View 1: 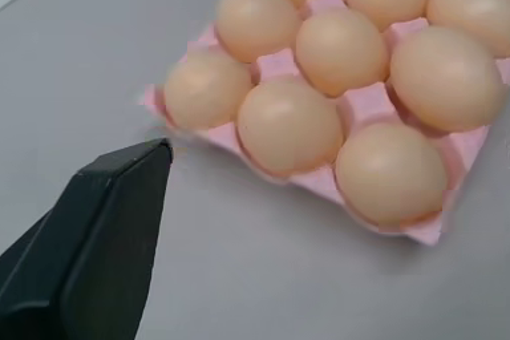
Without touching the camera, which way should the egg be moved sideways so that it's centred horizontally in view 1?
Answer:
Left.
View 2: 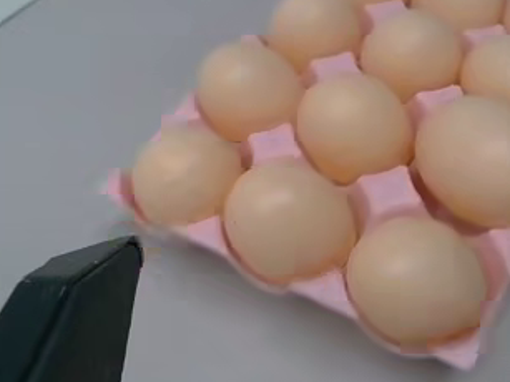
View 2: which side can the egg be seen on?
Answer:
Right.
